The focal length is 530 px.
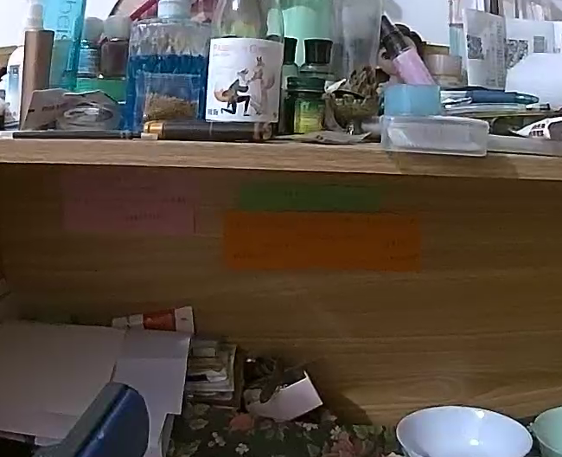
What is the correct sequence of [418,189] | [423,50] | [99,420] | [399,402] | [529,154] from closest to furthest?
[99,420], [529,154], [423,50], [418,189], [399,402]

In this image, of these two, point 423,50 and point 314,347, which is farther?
point 314,347

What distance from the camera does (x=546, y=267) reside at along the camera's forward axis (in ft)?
1.829

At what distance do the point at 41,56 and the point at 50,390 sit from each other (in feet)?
0.884

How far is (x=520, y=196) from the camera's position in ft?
1.772

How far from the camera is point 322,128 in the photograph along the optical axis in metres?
0.363

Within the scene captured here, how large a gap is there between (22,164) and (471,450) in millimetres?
585

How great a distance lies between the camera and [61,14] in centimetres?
38.9

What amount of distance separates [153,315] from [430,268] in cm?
30.6

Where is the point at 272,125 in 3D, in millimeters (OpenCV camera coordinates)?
(-6, -69, 353)

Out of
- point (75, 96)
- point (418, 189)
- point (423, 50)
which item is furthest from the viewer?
point (418, 189)

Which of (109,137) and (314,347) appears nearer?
(109,137)

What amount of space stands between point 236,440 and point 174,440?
5.8 centimetres

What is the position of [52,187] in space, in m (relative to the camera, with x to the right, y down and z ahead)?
(-0.249, -0.044, 0.536)

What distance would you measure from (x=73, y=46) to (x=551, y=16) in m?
0.460

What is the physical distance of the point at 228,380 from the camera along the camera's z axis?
18.80 inches

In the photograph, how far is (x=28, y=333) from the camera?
1.587 ft

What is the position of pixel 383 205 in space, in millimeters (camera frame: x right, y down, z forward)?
(106, -24, 544)

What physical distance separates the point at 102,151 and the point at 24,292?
1.086 ft

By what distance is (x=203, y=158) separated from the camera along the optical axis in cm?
31.5

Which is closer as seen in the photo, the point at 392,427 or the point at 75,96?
the point at 75,96

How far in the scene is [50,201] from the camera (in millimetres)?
540

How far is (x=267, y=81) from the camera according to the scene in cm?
34.0
